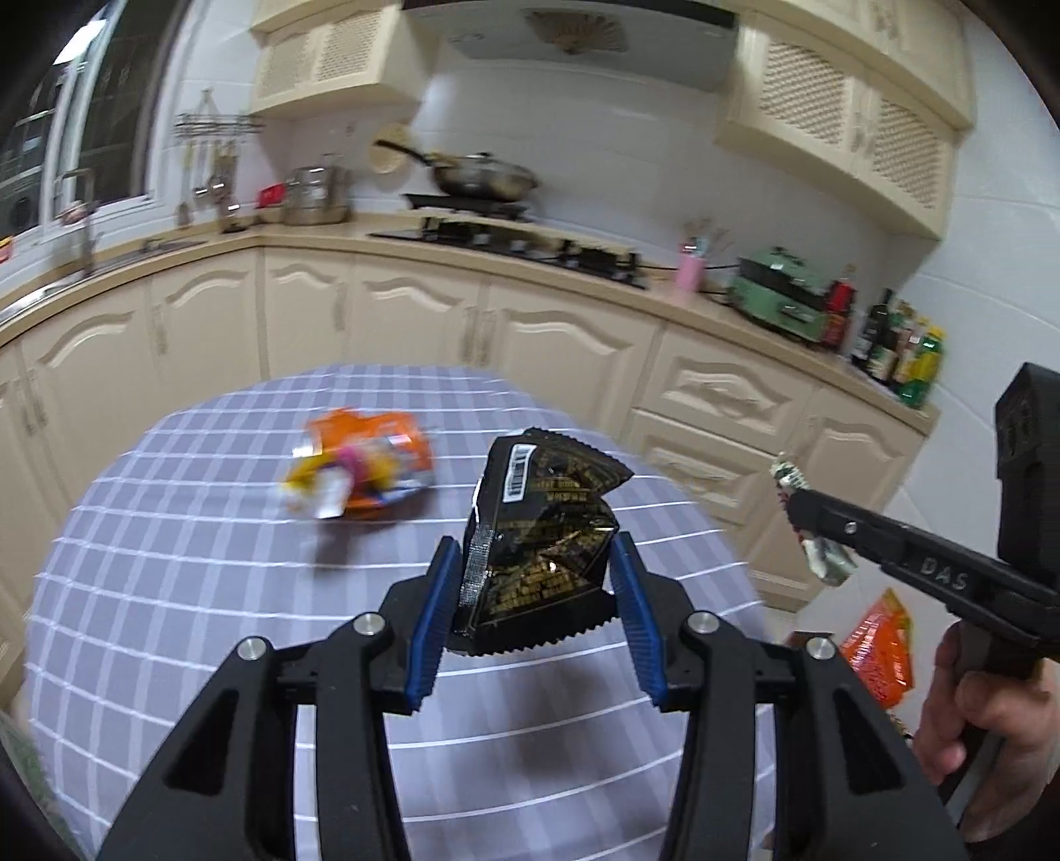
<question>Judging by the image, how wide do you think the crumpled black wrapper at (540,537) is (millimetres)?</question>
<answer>44 millimetres</answer>
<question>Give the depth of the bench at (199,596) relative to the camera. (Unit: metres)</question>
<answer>0.175 metres</answer>
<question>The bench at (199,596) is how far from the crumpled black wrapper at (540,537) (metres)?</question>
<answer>0.227 metres</answer>
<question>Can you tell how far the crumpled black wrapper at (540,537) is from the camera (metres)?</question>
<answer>0.119 metres</answer>
